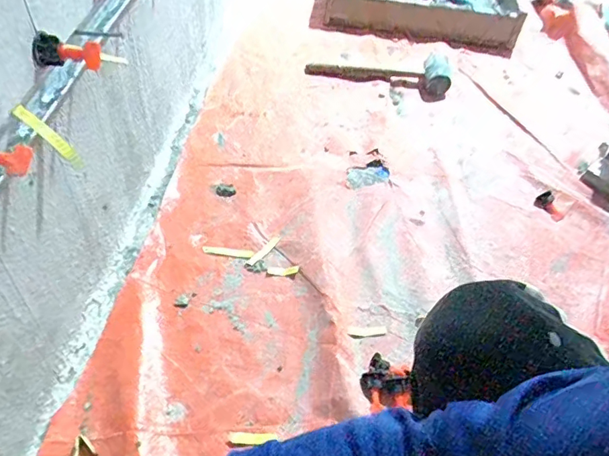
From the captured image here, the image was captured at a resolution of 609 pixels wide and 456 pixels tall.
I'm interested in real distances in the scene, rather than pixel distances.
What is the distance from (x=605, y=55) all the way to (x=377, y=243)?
35.90 inches

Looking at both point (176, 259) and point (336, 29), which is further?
point (336, 29)

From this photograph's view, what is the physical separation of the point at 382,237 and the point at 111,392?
1.617 feet

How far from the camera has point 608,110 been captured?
1.179 metres

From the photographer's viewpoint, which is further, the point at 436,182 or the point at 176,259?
the point at 436,182

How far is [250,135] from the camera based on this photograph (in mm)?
1033

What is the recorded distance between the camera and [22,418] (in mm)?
576

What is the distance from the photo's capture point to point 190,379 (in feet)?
2.248

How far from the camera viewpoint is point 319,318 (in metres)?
0.744

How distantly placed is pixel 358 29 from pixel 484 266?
77.0 cm

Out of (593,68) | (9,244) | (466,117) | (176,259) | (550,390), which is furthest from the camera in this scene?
(593,68)

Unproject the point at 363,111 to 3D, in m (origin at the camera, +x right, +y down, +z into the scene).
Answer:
(0.133, -0.263, 1.122)

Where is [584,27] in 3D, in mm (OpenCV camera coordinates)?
(726, -520, 1288)

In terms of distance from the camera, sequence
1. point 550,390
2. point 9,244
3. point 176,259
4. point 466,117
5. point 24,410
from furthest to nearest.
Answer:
point 466,117 > point 176,259 > point 24,410 > point 9,244 > point 550,390

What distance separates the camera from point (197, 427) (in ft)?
2.139

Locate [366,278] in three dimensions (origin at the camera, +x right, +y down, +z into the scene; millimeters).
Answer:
(103, 84, 819)

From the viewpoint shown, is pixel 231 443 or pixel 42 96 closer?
pixel 42 96

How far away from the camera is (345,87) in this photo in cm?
117.1

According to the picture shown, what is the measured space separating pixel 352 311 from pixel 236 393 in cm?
21.6

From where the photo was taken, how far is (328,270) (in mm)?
810

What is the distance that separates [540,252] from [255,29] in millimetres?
913

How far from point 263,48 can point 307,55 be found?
11.3cm

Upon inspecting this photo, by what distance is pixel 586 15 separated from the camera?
1.310 meters
